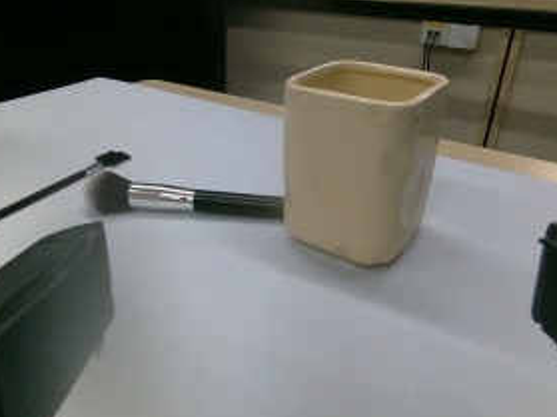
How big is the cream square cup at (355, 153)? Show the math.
Actual size ≈ 13.0 cm
Opposite edges: (338, 256), (370, 65)
Apparent size = √((370 - 338)² + (256 - 65)²) = 194 px
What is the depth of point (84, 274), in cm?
7.4
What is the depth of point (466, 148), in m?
0.500
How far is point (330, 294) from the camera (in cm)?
25.7
